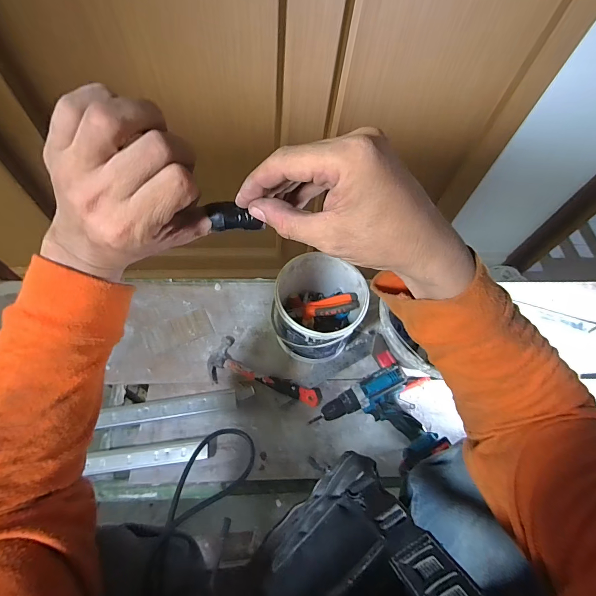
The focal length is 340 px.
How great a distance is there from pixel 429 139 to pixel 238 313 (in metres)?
1.543

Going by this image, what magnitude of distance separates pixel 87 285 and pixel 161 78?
5.119 ft

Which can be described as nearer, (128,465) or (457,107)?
(128,465)

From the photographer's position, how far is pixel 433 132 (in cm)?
175.4

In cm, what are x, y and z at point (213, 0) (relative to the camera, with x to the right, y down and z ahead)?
(-30.8, -107.7, 122.7)

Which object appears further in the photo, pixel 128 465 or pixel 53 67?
pixel 53 67

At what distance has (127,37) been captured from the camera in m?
1.308

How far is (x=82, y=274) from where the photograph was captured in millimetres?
246

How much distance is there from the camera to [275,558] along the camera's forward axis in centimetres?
30.2

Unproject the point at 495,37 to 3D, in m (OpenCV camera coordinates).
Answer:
(0.789, -1.043, 1.356)

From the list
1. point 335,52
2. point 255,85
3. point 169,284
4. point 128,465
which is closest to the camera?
point 128,465

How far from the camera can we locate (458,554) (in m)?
0.328

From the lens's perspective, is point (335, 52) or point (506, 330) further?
point (335, 52)

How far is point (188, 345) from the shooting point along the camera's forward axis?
0.780 m

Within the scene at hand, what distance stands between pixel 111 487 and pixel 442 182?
2.086m

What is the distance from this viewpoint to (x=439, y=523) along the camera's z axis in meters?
0.344

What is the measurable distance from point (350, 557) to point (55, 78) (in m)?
1.914

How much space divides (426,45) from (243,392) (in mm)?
1558

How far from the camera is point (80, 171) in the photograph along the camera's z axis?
0.189m

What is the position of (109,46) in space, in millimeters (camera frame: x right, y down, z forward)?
(-737, -981, 1323)

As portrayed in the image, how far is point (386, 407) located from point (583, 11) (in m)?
1.577

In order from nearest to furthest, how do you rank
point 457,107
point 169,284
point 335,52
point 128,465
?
point 128,465
point 169,284
point 335,52
point 457,107

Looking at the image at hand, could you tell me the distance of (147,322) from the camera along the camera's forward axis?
79.3cm
